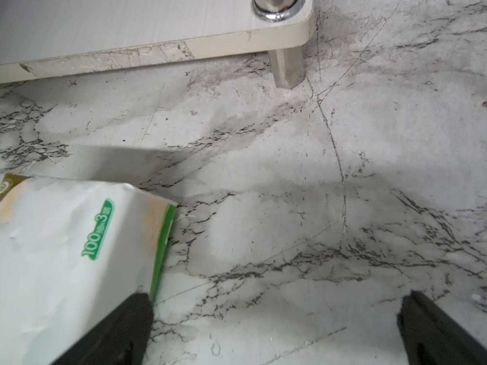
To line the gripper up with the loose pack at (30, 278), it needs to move 4.7 inches to the left.
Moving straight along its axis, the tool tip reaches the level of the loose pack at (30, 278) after 1.0 inches.
